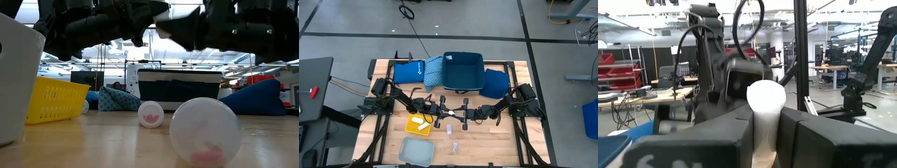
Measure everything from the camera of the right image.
From this vantage point, how far off is the tube at (765, 116)?
(1) 0.12 m
(2) 0.08 m
(2) 0.08 m
How far off is the point at (814, 17) from whoever took this picture?
(1) 8.71 m
(2) 2.63 m
(3) 15.85 m
(4) 4.78 m
(4) 4.78 m
Does the gap between the lens and the point at (753, 118) exceed 0.2 m?
(1) Yes
(2) No
(2) No
Tell me how far into the scene the point at (806, 82) sits, measured from the camera.
(1) 0.56 m
(2) 0.97 m
(1) 0.56 m
farther from camera: the point at (695, 17) or the point at (827, 16)?
(1) the point at (695, 17)
(2) the point at (827, 16)
(2) the point at (827, 16)
I'd like the distance from the camera to the point at (837, 36).
(1) 9.15 m
(2) 4.77 m
(2) 4.77 m
